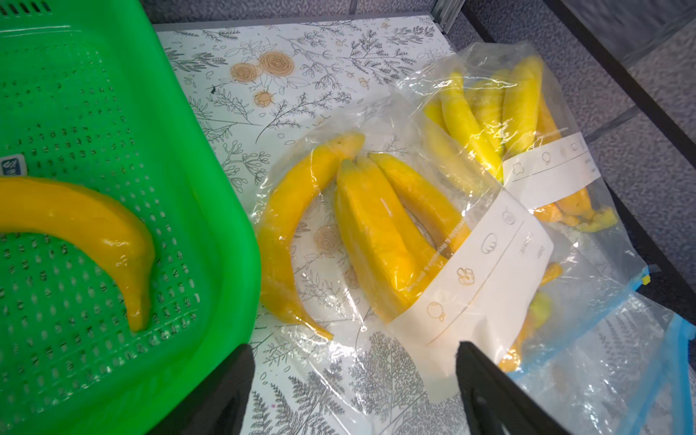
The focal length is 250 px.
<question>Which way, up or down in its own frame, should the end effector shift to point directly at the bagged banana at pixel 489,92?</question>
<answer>Up</answer>
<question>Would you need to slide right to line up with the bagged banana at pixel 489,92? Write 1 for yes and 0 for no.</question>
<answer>1</answer>
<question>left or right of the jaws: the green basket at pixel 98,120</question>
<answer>Left</answer>
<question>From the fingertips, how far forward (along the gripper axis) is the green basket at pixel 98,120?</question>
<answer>15.7 centimeters</answer>
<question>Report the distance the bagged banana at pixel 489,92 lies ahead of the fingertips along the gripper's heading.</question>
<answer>22.6 centimeters</answer>
